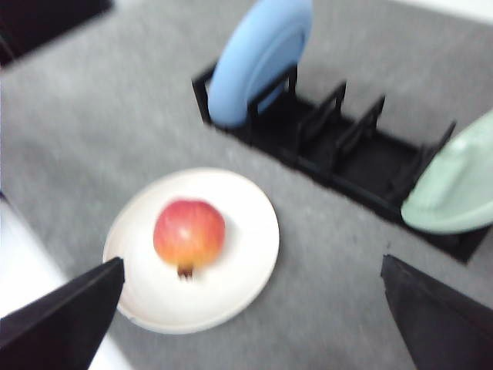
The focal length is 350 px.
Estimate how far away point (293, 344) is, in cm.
33.9
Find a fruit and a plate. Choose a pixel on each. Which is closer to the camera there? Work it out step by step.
Fruit: pixel (189, 233), depth ≈ 35.9 cm
Plate: pixel (254, 232), depth ≈ 41.4 cm
Compare the depths: 35.9 < 41.4
Closer: fruit
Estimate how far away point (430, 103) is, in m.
0.53
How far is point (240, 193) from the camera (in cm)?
44.2
